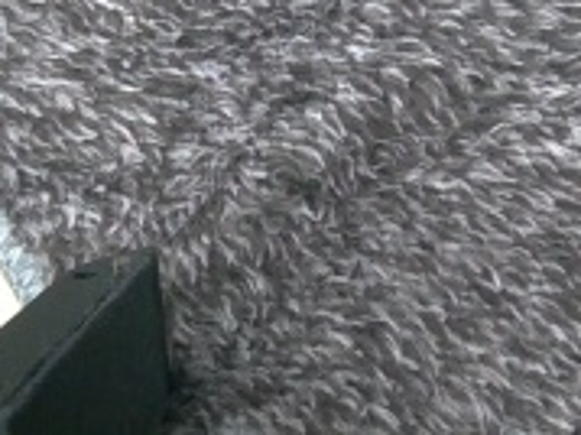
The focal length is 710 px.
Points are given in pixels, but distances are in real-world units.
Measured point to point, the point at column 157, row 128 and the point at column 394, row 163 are 1.5 inches apart.
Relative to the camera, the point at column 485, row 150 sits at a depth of 4.1 inches.
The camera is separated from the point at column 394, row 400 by 3.7 inches.
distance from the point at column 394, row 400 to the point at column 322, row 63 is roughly 2.2 inches
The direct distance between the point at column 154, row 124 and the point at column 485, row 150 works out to 2.0 inches.
